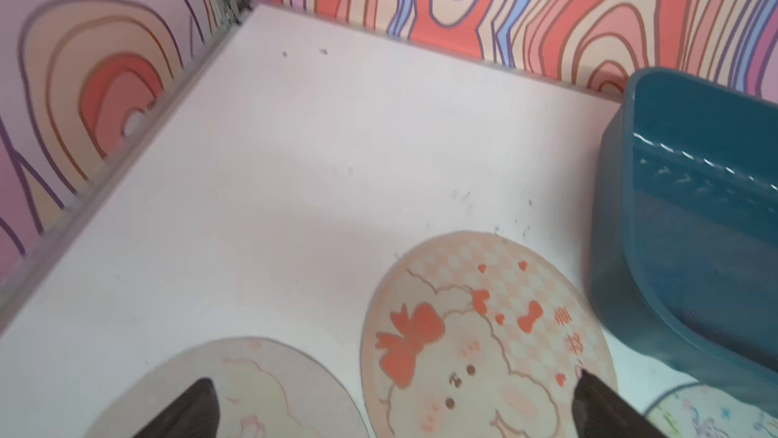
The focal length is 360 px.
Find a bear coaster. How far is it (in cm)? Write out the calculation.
Location: (484, 337)
Endpoints: (362, 377), (615, 377)
Span in pixels = 615 - 362 = 253 px
Actual span ~ 17.6 cm
Distance from the camera = focal length * actual span / span in pixels = 360 * 17.6 / 253 = 25.0 cm
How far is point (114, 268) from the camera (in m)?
0.252
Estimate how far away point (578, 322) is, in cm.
26.9
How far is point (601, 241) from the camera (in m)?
0.274
